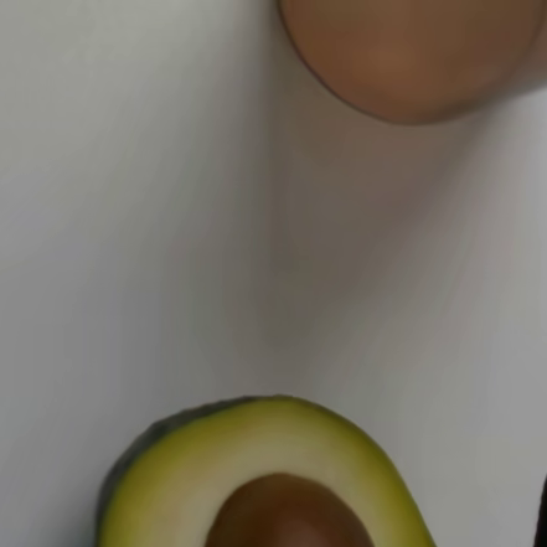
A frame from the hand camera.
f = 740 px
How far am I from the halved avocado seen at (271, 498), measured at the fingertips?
About 8 mm

